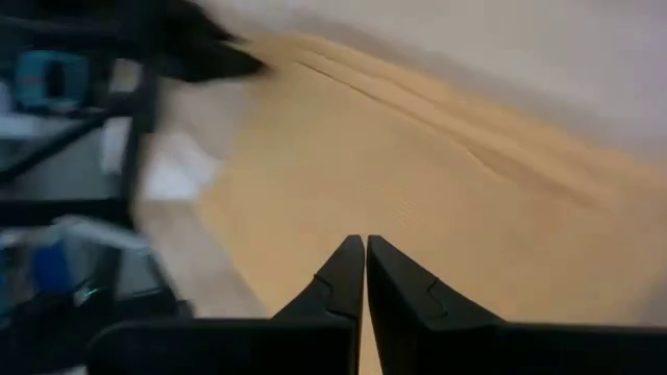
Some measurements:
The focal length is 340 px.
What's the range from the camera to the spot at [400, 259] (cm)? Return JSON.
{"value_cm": 8.5}

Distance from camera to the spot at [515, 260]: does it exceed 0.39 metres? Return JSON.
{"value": false}

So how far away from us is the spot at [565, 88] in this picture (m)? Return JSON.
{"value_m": 0.182}

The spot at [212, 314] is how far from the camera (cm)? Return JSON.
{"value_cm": 43.4}

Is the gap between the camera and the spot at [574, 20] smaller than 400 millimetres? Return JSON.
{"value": true}

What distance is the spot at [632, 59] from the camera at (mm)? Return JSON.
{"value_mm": 164}

